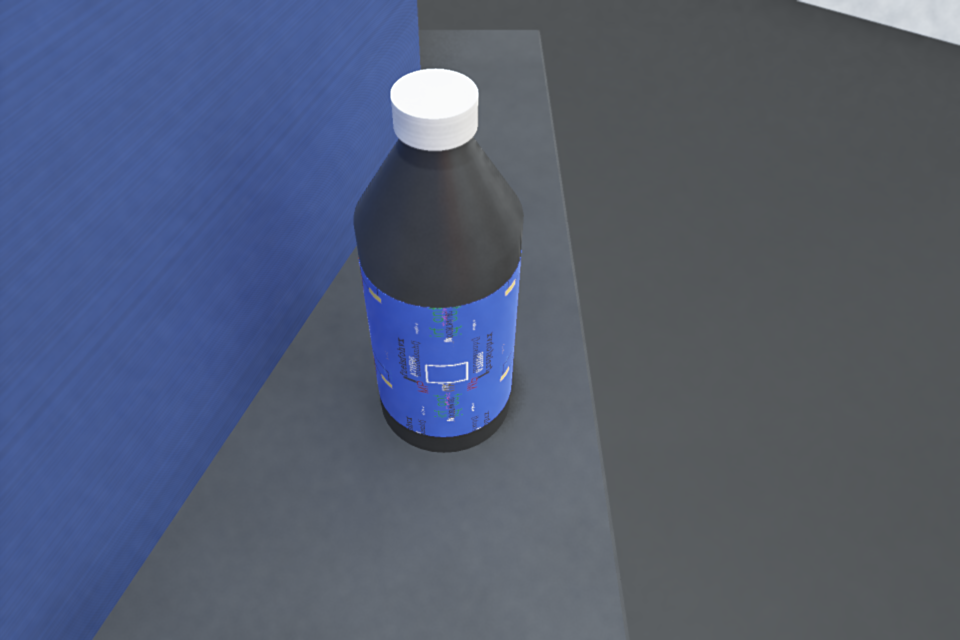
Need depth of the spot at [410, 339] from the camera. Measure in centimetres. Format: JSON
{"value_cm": 31.2}
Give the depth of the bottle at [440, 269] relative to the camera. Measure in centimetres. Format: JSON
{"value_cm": 28.0}
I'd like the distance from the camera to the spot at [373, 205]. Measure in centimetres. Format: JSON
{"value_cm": 28.6}
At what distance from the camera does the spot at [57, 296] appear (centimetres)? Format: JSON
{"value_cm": 24.8}
